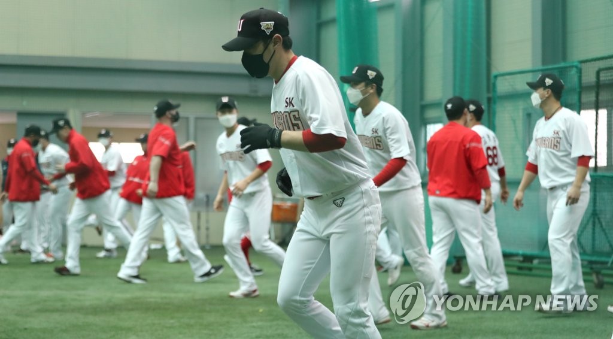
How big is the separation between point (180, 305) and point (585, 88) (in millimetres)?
6372

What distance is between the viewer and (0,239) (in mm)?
27391

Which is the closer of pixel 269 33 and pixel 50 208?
pixel 269 33

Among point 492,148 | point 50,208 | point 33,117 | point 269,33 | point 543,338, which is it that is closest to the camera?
point 269,33

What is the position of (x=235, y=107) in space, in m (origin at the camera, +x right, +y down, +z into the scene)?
(-0.81, -0.71, 18.20)

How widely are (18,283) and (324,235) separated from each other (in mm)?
12634

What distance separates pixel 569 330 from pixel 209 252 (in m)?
19.8

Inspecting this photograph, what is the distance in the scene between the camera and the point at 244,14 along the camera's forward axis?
27.6 feet

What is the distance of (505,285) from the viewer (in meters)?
18.1

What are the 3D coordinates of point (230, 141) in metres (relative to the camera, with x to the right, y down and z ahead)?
(-0.86, -0.32, 17.89)

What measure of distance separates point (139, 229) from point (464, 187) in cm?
551

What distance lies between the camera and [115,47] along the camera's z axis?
34719 millimetres

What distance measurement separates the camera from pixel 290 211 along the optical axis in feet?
112

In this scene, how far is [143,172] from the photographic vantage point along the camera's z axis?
27594 mm

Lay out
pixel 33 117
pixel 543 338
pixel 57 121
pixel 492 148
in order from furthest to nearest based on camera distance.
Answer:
pixel 33 117 → pixel 57 121 → pixel 492 148 → pixel 543 338

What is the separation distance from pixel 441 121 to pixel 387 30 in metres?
1.76

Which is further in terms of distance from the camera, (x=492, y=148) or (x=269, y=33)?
(x=492, y=148)

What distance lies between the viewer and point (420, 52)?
2539cm

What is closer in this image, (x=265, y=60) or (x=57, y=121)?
(x=265, y=60)

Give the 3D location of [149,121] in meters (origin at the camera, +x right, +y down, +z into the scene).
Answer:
(-3.56, -1.08, 36.22)

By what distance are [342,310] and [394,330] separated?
4894 mm

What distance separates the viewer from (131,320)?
46.4 ft

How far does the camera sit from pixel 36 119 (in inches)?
1366
